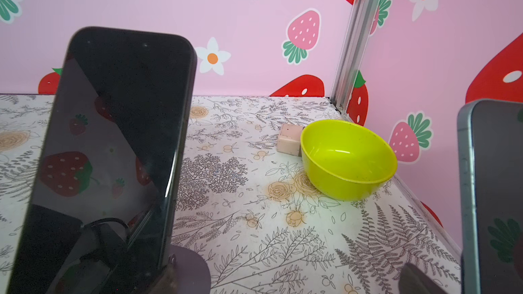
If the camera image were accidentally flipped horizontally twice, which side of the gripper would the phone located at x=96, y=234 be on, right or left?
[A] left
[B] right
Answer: [A]
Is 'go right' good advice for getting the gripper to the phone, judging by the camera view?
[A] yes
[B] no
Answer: [B]
